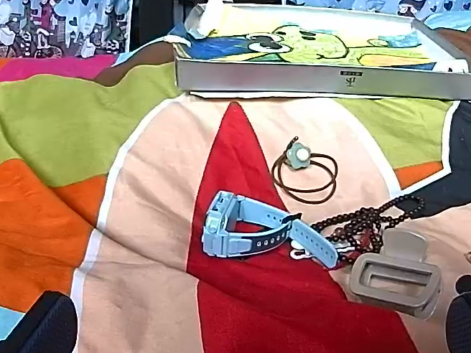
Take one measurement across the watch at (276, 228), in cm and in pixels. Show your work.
True span ≈ 9.1 cm
Edge pixels: (204, 222), (319, 233)
Span in the image = √((319 - 204)² + (233 - 222)²) = 116 px
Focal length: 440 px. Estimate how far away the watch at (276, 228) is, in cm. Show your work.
Depth = focal length × true span / span in the image = 440 × 9.1 / 116 = 34.5 cm
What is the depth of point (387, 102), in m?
0.469
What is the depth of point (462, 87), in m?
0.459
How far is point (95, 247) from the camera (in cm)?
29.8
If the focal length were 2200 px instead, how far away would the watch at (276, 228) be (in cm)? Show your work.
Depth = focal length × true span / span in the image = 2200 × 9.1 / 116 = 172.6 cm
